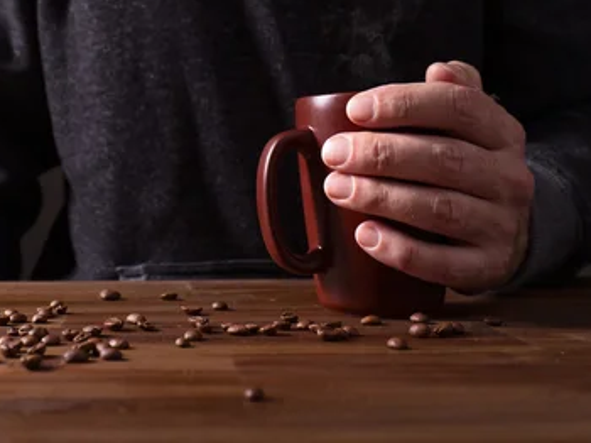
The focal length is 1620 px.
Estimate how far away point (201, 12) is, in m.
1.290
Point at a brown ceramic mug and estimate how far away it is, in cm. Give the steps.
Location: (333, 224)
Edge pixels: (296, 102), (382, 315)
Apparent size = √((382 - 296)² + (315 - 102)²) = 230 px
Real size ≈ 13.2 cm
Depth = focal length · real size / apparent size = 1620 · 13.2 / 230 = 93.0 cm
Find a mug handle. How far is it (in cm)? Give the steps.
Location: (271, 202)
Edge pixels: (284, 132), (291, 273)
Apparent size = √((291 - 284)² + (273 - 132)²) = 141 px
Real size ≈ 8.1 cm
Depth = focal length · real size / apparent size = 1620 · 8.1 / 141 = 93.1 cm
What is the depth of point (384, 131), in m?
0.912
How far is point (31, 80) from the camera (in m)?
1.349
